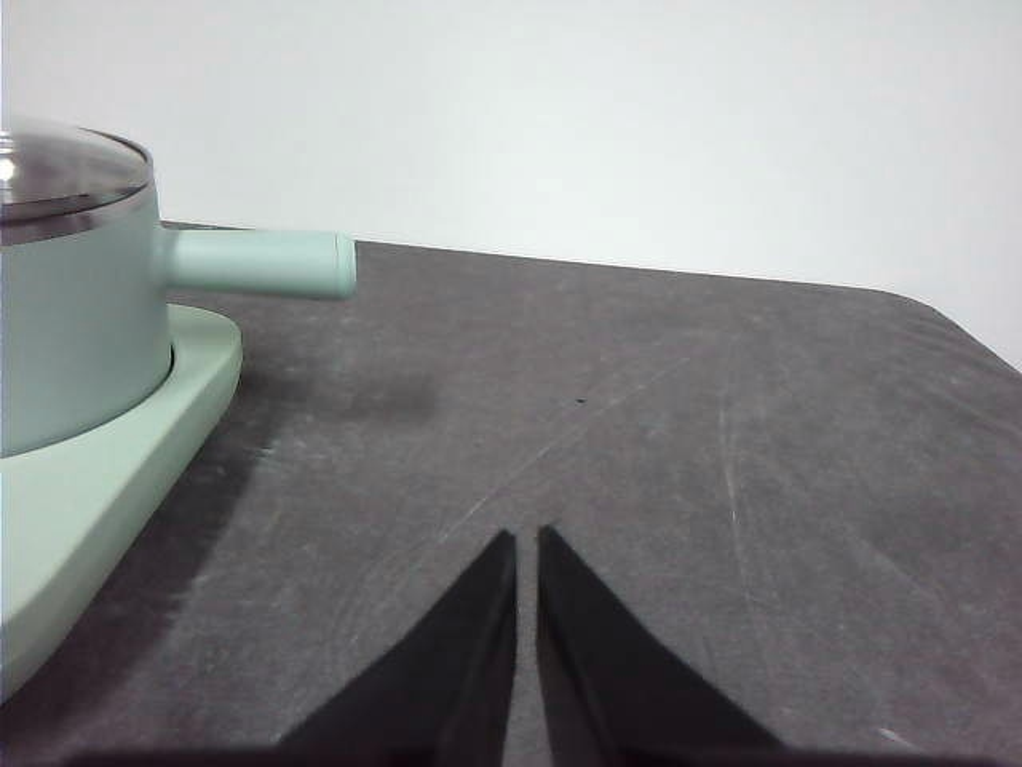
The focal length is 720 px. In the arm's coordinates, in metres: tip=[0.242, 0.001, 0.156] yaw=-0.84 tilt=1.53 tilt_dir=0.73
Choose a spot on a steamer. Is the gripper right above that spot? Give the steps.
Steamer: pixel (72, 304)
Where the gripper would land: below the picture
Error right in the picture ≈ -0.165 m
Error up in the picture ≈ 0.155 m
Picture right, in the arm's axes = (cos(yaw), sin(yaw)) = (cos(-0.84), sin(-0.84)) = (0.667, -0.745)
Picture up, in the arm's axes = (-sin(yaw), cos(yaw)) = (0.745, 0.667)
Move = error right × picture right + error up × picture up = -0.165 × (0.667, -0.745) + 0.155 × (0.745, 0.667) = (0.005, 0.226) m
Goal = tip + move = (0.242, 0.001) + (0.005, 0.226) = (0.247, 0.227) m
Distance to move = √(0.005² + 0.226²) = 0.226 m
Lined up (within 0.02 m)? 0.226 ≥ 0.02, so no
